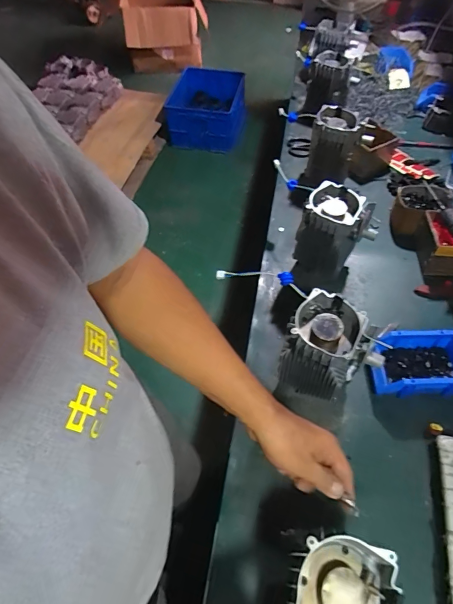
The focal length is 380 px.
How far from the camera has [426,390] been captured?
2.316 feet

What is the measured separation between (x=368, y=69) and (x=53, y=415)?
5.659 feet

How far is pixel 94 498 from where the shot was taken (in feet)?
0.905

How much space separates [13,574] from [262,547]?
50.8 centimetres

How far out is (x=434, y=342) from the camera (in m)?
0.756

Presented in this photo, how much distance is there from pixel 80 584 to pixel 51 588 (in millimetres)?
33

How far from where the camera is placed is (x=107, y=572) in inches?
11.58

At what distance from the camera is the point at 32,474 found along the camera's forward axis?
215mm

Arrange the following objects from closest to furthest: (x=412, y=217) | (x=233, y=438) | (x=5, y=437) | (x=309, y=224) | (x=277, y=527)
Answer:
(x=5, y=437), (x=277, y=527), (x=233, y=438), (x=309, y=224), (x=412, y=217)

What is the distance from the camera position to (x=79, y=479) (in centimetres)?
25.5

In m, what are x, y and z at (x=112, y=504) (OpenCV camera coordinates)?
(-0.081, 0.149, 0.301)

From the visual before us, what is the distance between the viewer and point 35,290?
224 millimetres

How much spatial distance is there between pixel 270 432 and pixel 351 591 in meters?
0.195

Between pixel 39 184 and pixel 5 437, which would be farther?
pixel 39 184

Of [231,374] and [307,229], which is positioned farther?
[307,229]

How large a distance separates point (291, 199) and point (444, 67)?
0.951 m

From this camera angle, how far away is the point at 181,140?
2.383 meters

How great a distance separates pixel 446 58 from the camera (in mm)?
1347

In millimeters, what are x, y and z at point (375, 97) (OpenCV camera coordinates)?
(580, -793, 1360)

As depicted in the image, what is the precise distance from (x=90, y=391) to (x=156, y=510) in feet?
0.620

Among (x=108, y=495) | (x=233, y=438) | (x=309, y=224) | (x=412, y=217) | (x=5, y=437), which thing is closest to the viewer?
(x=5, y=437)

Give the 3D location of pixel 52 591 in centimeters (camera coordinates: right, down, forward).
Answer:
(-9.5, 16.2, 23.5)
